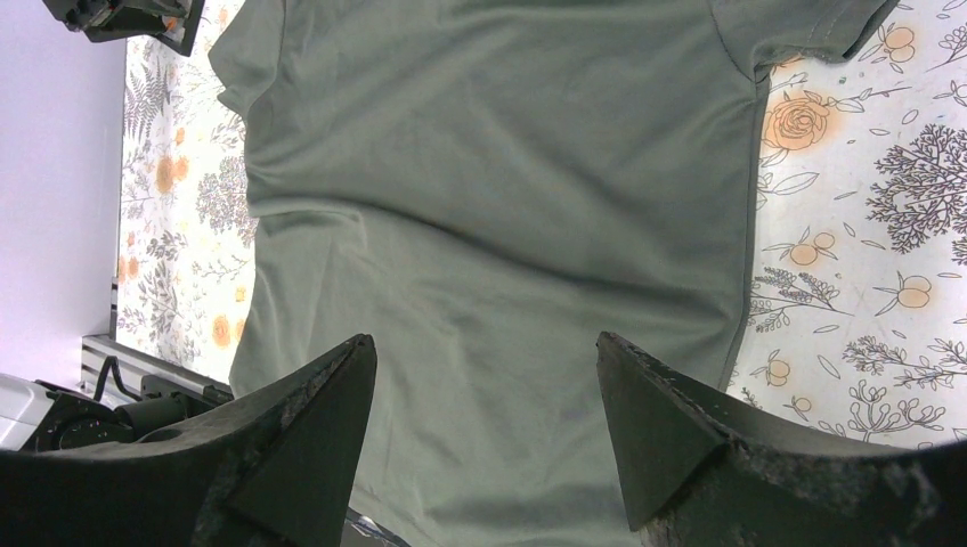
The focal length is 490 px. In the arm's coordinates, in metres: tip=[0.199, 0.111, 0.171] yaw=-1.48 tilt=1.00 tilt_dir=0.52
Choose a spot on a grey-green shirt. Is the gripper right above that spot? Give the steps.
Grey-green shirt: pixel (502, 145)
Going straight down, the gripper lands at: (638, 308)
Gap right in the picture ≈ -0.095 m
Gap up in the picture ≈ 0.108 m
Picture right, in the arm's axes = (cos(yaw), sin(yaw)) = (cos(-1.48), sin(-1.48)) = (0.091, -0.996)
Picture up, in the arm's axes = (-sin(yaw), cos(yaw)) = (0.996, 0.091)
Move = gap right × picture right + gap up × picture up = -0.095 × (0.091, -0.996) + 0.108 × (0.996, 0.091) = (0.099, 0.104) m
New position = tip + move = (0.199, 0.111) + (0.099, 0.104) = (0.298, 0.215) m
Length of the move = √(0.099² + 0.104²) = 0.144 m
Lined up (within 0.02 m)? 0.144 ≥ 0.02, so no
